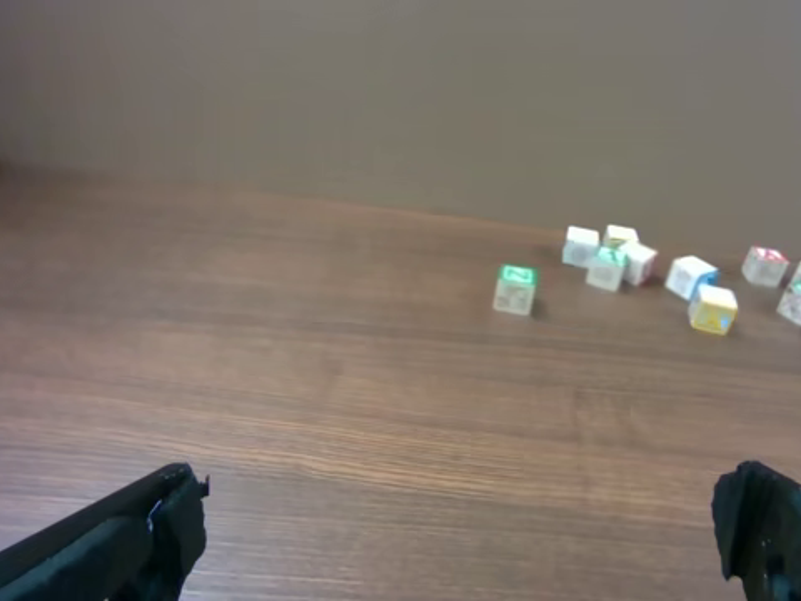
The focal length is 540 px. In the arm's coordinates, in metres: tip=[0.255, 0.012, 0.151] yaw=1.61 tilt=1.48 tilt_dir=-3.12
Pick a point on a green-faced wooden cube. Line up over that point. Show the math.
Green-faced wooden cube: pixel (518, 281)
Where the gripper would land: below the picture
Gap right in the picture: about 0.058 m
Gap up in the picture: about 0.327 m
Picture right, in the arm's axes = (cos(yaw), sin(yaw)) = (cos(1.61), sin(1.61)) = (-0.039, 0.999)
Picture up, in the arm's axes = (-sin(yaw), cos(yaw)) = (-0.999, -0.039)
Move = gap right * picture right + gap up * picture up = 0.058 * (-0.039, 0.999) + 0.327 * (-0.999, -0.039) = (-0.329, 0.045) m
New position = tip + move = (0.255, 0.012) + (-0.329, 0.045) = (-0.074, 0.057) m
Length of the move = sqrt((-0.329)^2 + 0.045^2) = 0.332 m
Lined up already (within 0.02 m)? 0.332 >= 0.02, so no
